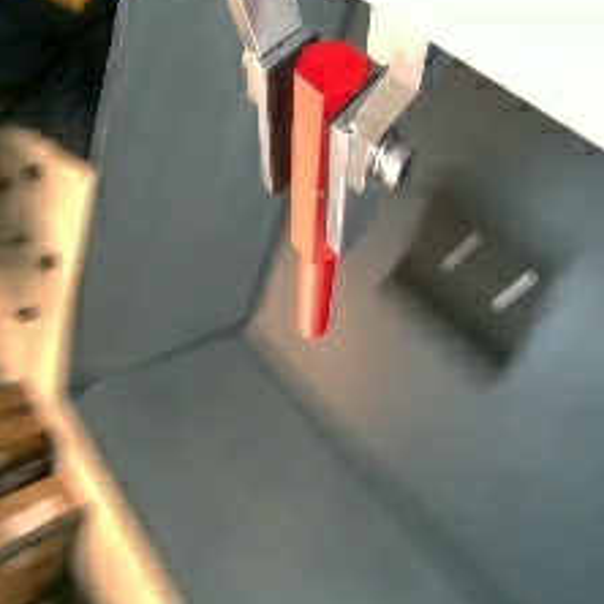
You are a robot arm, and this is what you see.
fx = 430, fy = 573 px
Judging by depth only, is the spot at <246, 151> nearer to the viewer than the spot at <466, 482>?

No.

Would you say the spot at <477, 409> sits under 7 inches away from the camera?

No.

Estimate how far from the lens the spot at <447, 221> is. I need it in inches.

15.4 inches.

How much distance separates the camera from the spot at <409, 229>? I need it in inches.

16.4 inches.

